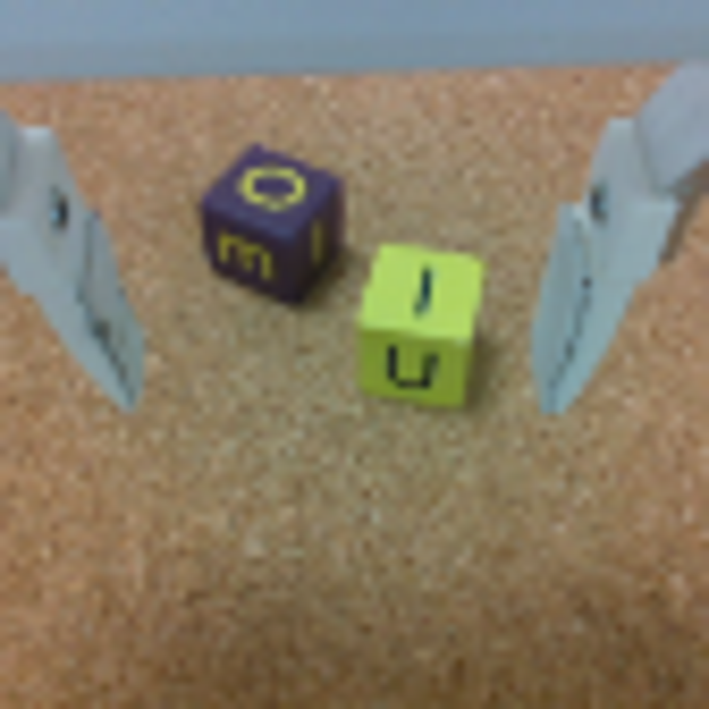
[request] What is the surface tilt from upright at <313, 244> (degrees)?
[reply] 0°.
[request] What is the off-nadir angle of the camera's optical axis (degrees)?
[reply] 37°.
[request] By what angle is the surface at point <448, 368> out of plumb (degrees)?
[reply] 1°.
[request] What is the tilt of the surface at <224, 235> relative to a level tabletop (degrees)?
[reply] 89°.
